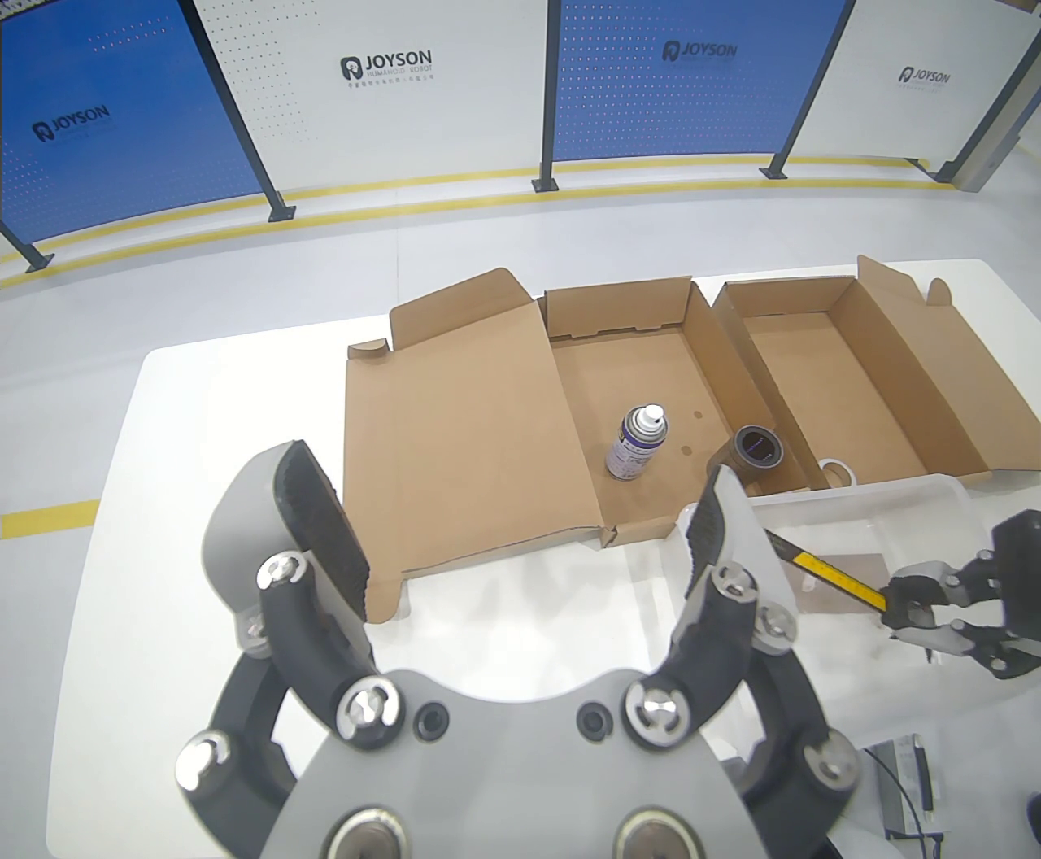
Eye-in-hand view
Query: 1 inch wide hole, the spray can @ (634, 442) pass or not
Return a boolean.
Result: False
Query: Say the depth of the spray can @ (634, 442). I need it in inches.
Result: About 15.0 inches
